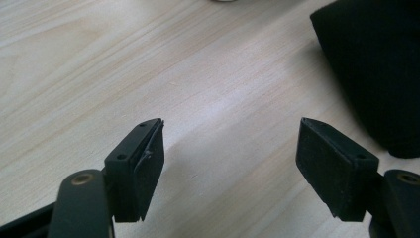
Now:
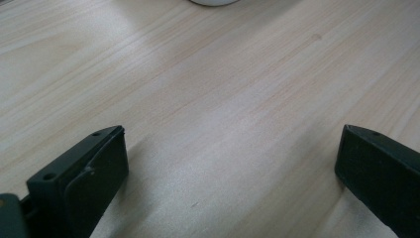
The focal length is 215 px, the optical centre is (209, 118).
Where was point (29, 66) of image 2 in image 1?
[57, 49]
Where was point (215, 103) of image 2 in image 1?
[216, 97]
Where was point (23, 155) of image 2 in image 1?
[62, 128]
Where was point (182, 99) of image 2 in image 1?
[189, 91]
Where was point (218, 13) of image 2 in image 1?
[226, 8]
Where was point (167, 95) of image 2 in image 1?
[177, 86]
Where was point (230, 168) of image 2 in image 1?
[223, 151]
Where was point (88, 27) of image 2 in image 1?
[107, 13]
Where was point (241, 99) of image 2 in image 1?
[237, 95]
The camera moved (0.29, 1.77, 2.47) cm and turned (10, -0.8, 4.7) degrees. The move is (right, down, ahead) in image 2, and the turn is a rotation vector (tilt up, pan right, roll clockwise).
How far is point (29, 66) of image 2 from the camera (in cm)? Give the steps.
In image 1: (57, 49)
Lens distortion: small
Corrected for the turn = (57, 49) rotated by (-10, 0.8, -4.7) degrees = (63, 101)
Disparity in y = 101 − 66 = 35 px
Pixels from centre = 101 − 118 = -17 px
Depth = (focal length × move down − pixels from centre × move ahead) / disparity = (215 × 1.77 − (-17) × 2.47) / 35 = (380.55 − (-41.99)) / 35 = 422.54 / 35 = 12.1 cm
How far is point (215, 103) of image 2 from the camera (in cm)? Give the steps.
In image 1: (216, 97)
Lens distortion: small
Corrected for the turn = (216, 97) rotated by (-10, 0.8, -4.7) degrees = (219, 134)
Disparity in y = 134 − 103 = 31 px
Pixels from centre = 134 − 118 = 16 px
Depth = (focal length × move down − pixels from centre × move ahead) / disparity = (215 × 1.77 − 16 × 2.47) / 31 = (380.55 − 39.52) / 31 = 341.03 / 31 = 11.0 cm
